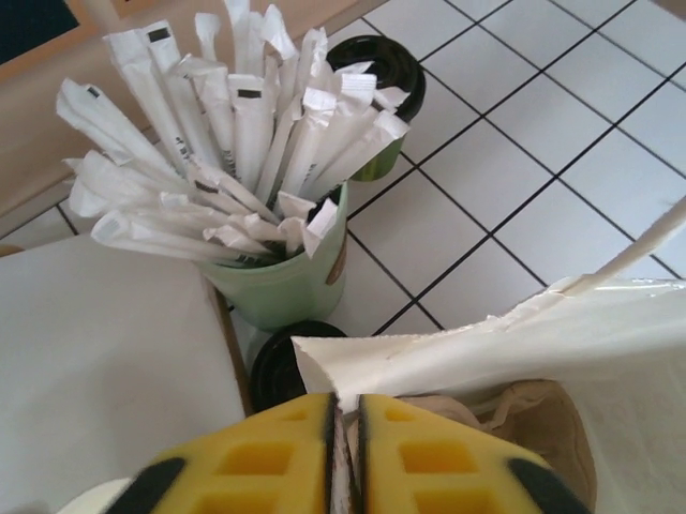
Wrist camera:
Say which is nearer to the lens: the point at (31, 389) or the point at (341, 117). the point at (341, 117)
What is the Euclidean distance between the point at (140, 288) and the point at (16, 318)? 9.6 centimeters
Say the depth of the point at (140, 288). 33.4 centimeters
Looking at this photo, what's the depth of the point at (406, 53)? 32.9 centimeters
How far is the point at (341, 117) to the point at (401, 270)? 21.9 centimeters
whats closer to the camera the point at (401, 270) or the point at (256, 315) the point at (256, 315)
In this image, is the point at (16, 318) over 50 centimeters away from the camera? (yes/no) no
